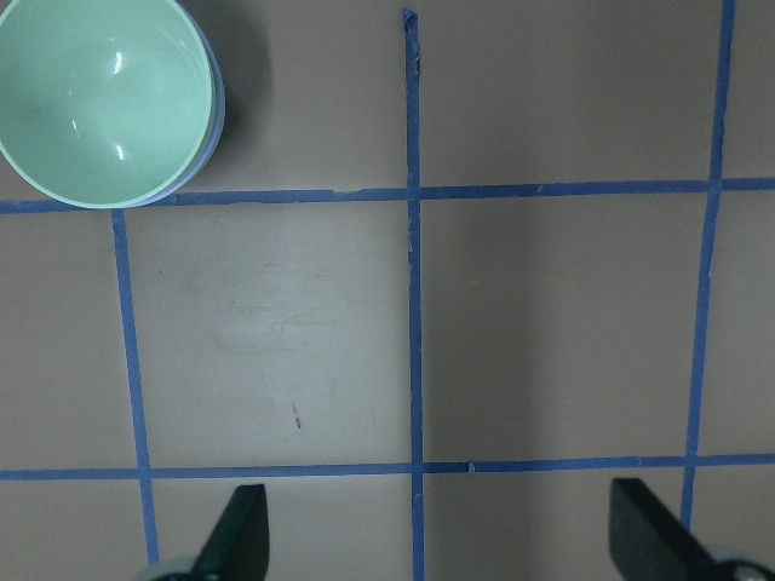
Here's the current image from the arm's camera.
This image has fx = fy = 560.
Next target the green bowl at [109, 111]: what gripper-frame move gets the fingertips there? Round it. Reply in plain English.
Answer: To get to the green bowl at [109, 111]: 0.23 m to the left, 0.16 m up and 0.28 m forward.
